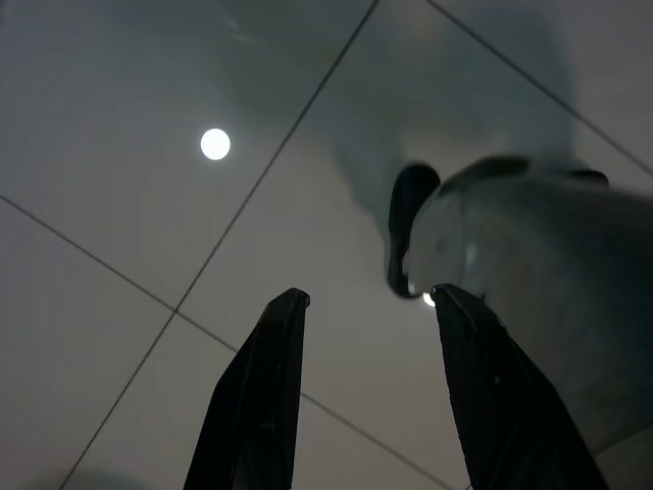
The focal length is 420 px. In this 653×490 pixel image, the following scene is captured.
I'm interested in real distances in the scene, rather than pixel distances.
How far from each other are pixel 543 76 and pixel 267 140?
40.5 centimetres

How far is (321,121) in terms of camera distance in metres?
0.609

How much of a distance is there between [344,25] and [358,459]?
2.269 ft

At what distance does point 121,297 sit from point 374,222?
0.427 meters

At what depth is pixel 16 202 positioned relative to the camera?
66.2 cm

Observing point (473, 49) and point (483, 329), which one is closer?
point (483, 329)

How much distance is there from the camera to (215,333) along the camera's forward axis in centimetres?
68.2

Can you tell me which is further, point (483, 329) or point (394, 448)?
point (394, 448)

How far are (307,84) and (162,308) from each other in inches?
16.52

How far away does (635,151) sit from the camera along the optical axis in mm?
602

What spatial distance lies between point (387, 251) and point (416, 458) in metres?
0.369

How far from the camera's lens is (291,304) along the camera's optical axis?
0.097 meters

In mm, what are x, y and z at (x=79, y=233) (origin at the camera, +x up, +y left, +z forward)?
(16, 402, 664)

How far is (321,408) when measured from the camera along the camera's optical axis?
708 millimetres

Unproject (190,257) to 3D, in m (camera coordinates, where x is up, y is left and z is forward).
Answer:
(-0.023, 0.221, 0.658)

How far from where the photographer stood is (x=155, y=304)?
0.676 metres

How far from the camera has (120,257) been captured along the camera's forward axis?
667mm

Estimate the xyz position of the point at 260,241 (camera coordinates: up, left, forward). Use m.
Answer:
(0.003, 0.108, 0.647)

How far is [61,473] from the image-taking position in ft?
2.507

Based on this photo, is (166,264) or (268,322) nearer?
(268,322)

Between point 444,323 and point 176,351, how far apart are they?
2.219 ft
